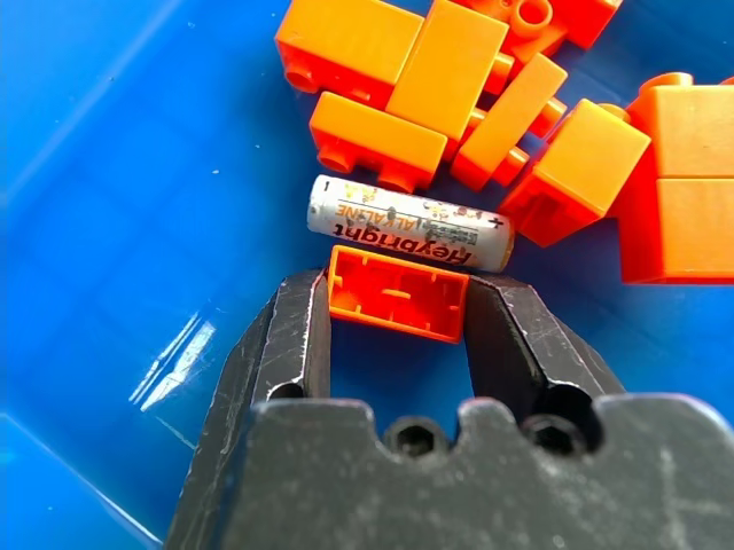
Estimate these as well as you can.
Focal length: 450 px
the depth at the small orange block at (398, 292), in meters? ~0.095 m.
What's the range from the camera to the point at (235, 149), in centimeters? ~11.8 cm.
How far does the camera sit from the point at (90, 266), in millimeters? ~114 mm.
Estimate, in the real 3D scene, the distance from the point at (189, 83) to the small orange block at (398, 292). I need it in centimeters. ~8.1 cm.
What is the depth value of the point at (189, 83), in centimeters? ~12.1 cm.
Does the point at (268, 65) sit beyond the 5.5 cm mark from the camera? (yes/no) Yes.
